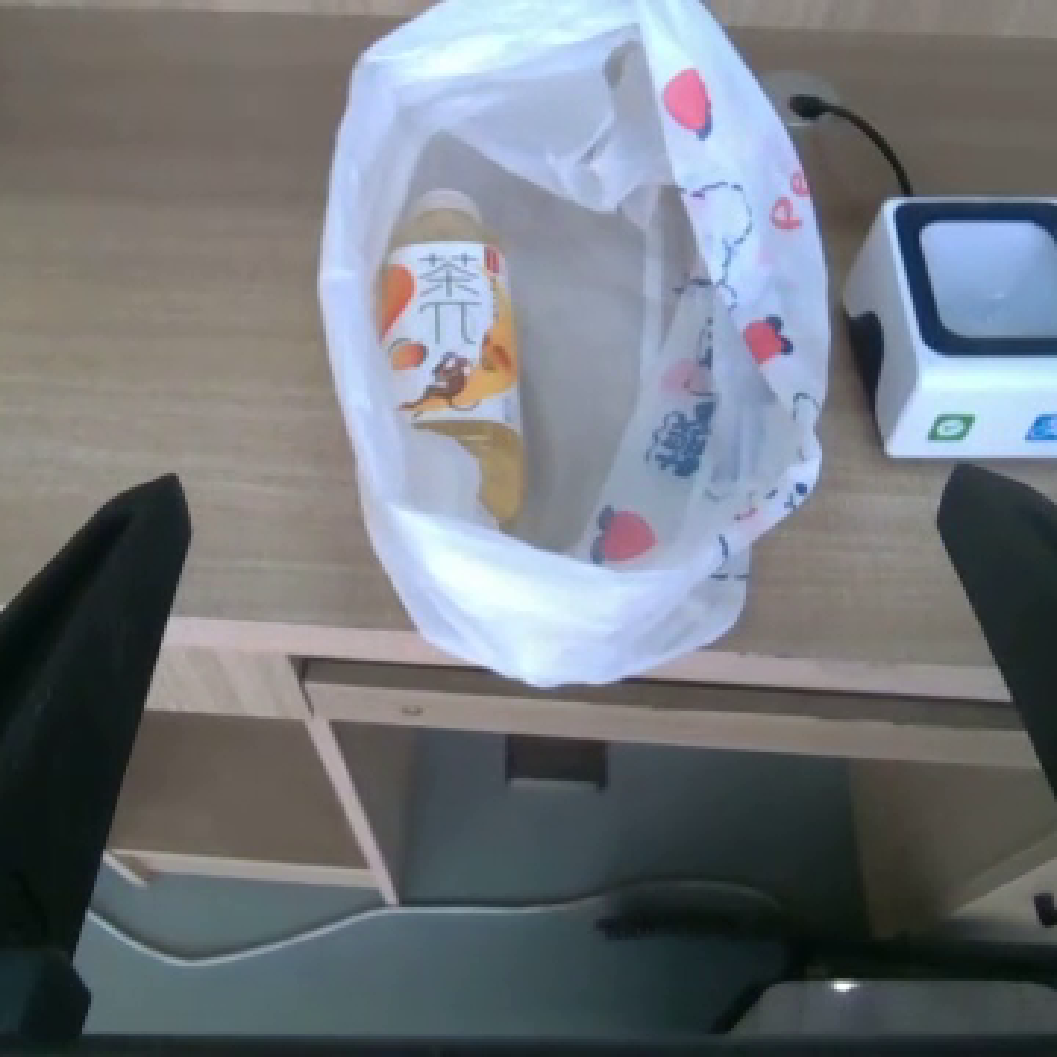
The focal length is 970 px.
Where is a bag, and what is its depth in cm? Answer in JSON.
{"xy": [576, 107], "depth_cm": 50.0}
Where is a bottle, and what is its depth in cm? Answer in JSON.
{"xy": [447, 318], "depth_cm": 42.5}
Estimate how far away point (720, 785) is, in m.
1.101
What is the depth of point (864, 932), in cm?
102.3
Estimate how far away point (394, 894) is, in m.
0.988
